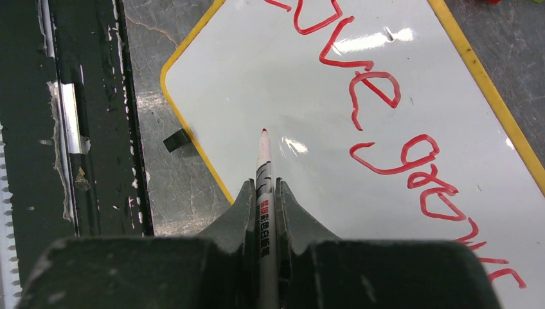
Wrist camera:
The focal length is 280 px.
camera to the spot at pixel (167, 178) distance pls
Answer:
It's 0.279m away.
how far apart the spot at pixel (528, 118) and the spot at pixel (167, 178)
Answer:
That's roughly 0.425m.
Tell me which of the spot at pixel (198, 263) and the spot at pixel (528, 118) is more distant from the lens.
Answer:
That's the spot at pixel (528, 118).
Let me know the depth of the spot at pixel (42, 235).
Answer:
Looks like 0.259m.
